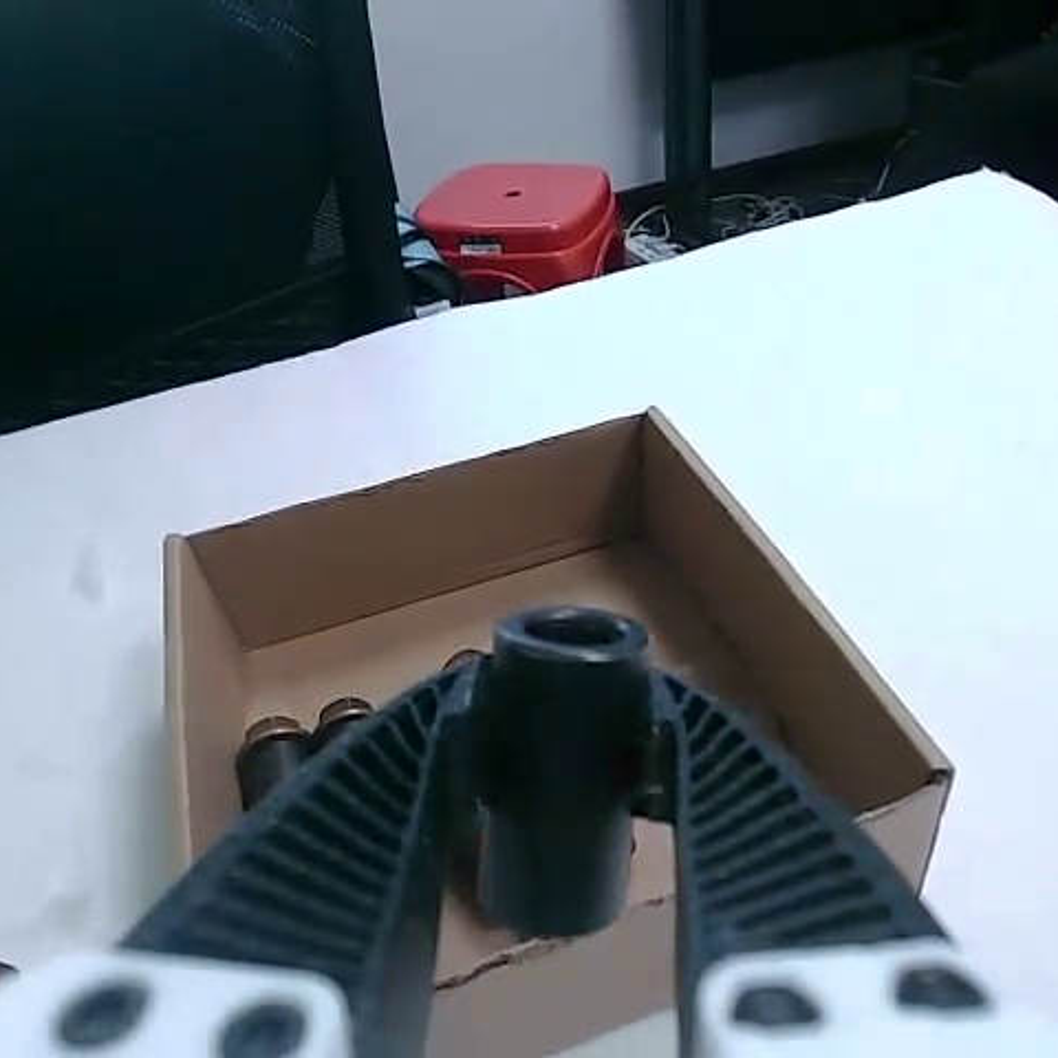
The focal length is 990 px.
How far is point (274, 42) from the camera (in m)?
0.636
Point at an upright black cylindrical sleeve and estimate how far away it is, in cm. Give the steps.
Location: (558, 796)
Endpoints: (474, 772), (653, 772)
Apparent size = 653 − 474 = 179 px
Physical size ≈ 2.3 cm
Distance from the camera = focal length × physical size / apparent size = 990 × 2.3 / 179 = 12.7 cm
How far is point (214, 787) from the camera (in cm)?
23.8
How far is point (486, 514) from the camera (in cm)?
30.8
